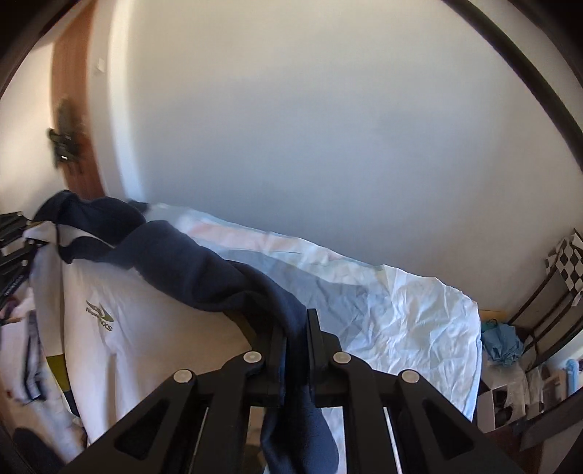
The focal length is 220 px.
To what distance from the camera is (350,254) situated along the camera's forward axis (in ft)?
3.303

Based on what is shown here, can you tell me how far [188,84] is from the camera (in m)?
0.639

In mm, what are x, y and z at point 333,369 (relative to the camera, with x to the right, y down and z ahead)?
(14, 41, 72)

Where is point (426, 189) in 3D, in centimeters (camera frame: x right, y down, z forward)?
(48.7, -23.6, 69.4)

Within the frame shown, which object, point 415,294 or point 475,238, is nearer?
point 415,294

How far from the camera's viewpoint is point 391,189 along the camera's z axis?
2.439ft

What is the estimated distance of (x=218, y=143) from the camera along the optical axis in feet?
2.650

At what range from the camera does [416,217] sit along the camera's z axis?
784 mm

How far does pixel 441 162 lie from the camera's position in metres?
0.595

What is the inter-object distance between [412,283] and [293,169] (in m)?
0.575

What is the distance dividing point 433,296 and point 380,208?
0.426 m

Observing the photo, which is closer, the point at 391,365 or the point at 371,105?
the point at 391,365

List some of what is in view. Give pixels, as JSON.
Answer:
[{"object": "chequered cloth", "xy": [570, 263]}]

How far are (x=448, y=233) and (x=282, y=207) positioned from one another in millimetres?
724

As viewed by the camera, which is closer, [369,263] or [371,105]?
[371,105]

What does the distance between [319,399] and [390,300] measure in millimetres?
494

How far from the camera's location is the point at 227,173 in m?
0.901

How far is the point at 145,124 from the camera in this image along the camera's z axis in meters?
0.805
